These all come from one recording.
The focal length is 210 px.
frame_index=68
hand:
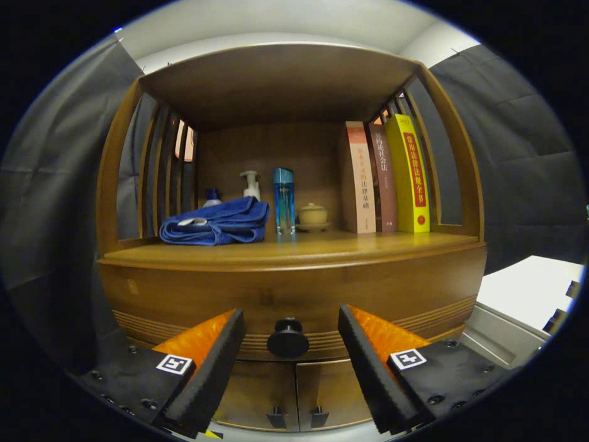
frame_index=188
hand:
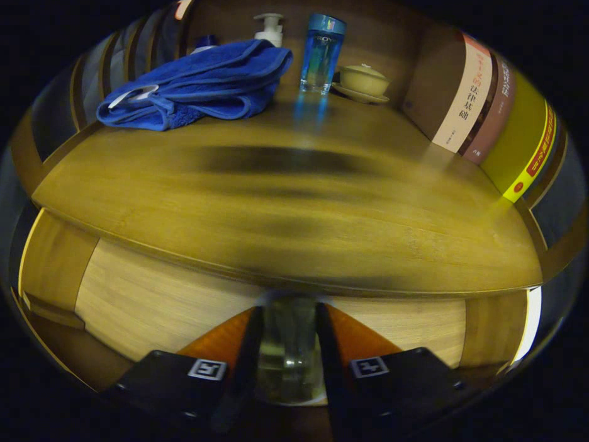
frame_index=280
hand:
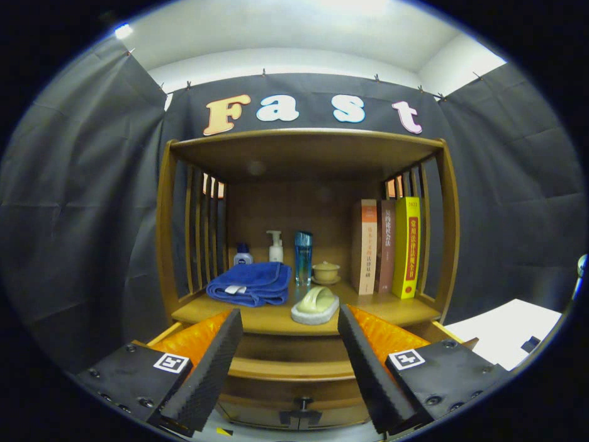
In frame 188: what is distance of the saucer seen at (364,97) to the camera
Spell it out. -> Twenty-four centimetres.
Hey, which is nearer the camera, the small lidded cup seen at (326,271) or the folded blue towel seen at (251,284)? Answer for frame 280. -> The folded blue towel.
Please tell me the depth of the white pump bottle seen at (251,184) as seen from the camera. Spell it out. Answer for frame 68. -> Fifty-five centimetres.
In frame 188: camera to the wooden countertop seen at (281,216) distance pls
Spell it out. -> Nine centimetres.
